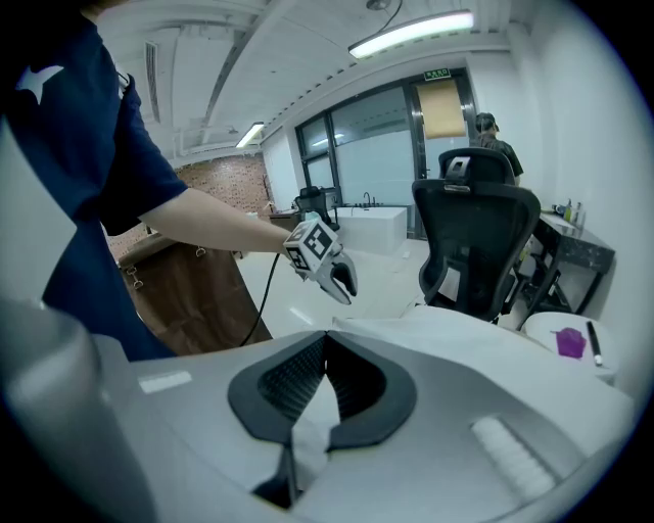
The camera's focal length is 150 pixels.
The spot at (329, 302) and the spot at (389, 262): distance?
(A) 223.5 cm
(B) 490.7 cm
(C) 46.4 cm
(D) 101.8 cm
D
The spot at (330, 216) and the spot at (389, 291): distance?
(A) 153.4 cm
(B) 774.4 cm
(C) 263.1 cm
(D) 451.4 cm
A
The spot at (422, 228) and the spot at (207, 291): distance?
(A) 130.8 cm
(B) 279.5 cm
B
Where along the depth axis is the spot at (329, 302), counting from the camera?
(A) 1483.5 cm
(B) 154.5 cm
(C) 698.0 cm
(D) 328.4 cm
B
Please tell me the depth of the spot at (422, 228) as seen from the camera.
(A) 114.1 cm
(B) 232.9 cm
B
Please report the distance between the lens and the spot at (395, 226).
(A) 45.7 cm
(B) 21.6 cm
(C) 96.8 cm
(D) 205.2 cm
D
